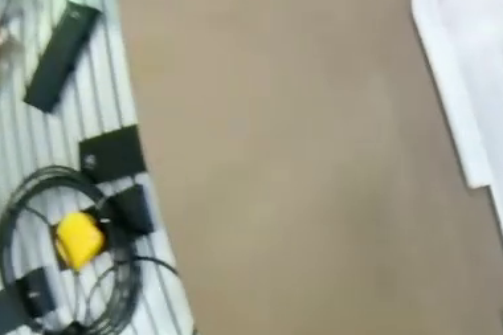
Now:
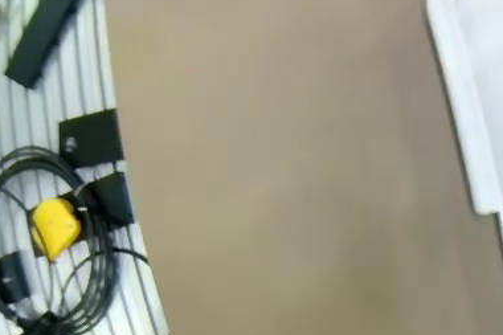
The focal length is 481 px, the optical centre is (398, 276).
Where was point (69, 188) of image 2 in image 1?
[91, 202]
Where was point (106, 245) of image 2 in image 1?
[129, 254]
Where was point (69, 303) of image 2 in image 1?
[94, 313]
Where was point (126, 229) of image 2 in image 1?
[147, 238]
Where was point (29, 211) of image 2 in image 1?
[53, 226]
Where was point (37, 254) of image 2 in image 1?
[62, 268]
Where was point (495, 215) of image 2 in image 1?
[487, 187]
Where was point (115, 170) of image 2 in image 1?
[135, 183]
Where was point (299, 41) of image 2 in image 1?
[301, 48]
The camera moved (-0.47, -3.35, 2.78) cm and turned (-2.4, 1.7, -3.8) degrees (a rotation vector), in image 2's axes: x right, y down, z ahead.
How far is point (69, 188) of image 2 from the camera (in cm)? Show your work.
Match in image 1: (91, 202)
Lens distortion: too large to triangulate
Depth by eye ≈ 44.1 cm
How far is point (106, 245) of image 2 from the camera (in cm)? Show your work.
Match in image 1: (129, 254)
Lens distortion: too large to triangulate
Depth by eye ≈ 45.0 cm
